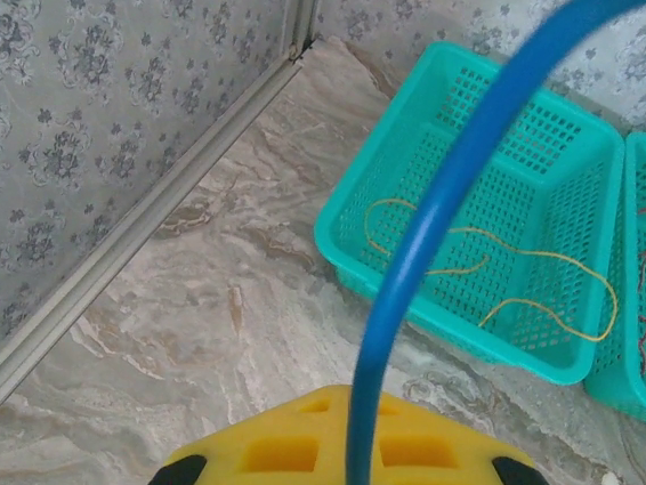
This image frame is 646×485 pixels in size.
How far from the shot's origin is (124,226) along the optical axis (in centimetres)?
47.2

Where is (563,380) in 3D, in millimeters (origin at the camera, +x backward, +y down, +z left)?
(-353, 112, -195)

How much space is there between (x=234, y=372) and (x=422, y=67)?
388 mm

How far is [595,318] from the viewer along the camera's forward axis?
1.264 feet

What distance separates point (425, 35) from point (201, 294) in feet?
1.488

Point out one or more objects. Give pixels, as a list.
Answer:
- blue cable (441,196)

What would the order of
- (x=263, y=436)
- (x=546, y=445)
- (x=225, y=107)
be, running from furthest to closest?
(x=225, y=107) > (x=546, y=445) > (x=263, y=436)

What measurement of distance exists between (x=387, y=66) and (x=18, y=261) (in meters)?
0.524

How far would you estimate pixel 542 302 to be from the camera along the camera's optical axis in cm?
45.5

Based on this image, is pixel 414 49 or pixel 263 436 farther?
pixel 414 49

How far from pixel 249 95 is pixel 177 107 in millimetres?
120

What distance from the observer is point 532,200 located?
580 millimetres

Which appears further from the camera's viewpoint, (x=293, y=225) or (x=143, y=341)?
(x=293, y=225)

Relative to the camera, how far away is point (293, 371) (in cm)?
42.4

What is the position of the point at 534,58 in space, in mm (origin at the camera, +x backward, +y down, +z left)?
(-35, -15, -17)

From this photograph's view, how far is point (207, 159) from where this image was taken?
527 mm

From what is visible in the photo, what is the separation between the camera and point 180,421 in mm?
388

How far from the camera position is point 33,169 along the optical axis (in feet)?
1.182
